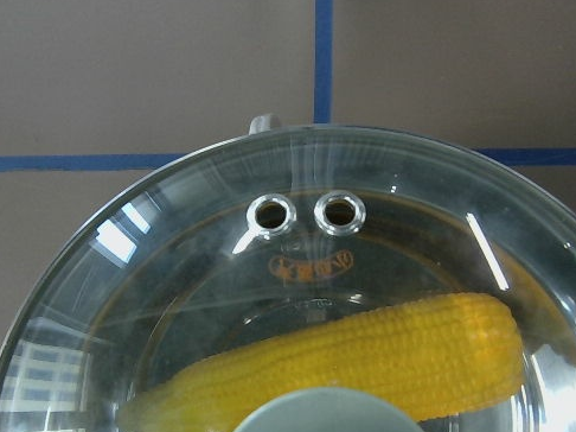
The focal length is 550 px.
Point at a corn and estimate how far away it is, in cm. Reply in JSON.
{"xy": [441, 355], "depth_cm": 22.2}
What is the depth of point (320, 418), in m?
0.151
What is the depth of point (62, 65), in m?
0.335
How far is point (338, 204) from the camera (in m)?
0.226
